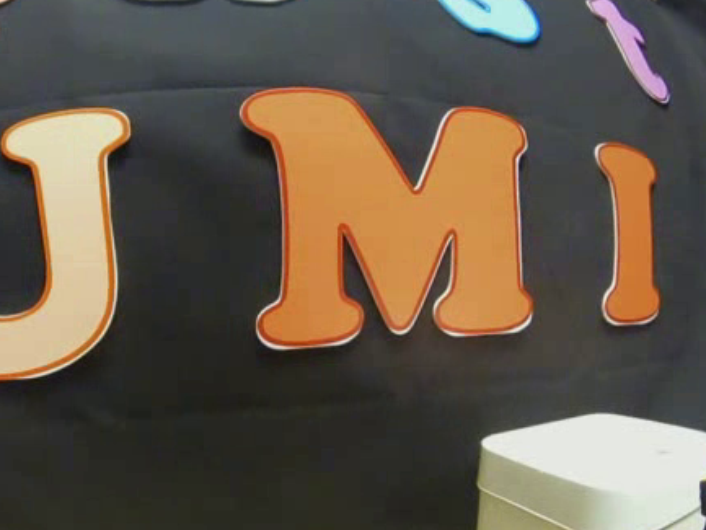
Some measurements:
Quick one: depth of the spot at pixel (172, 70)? Close to 501 millimeters.
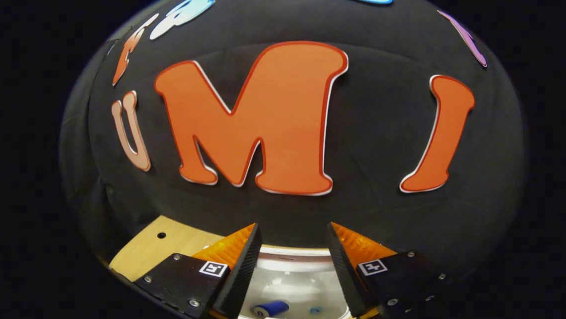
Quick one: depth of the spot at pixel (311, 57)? Close to 175 millimeters.
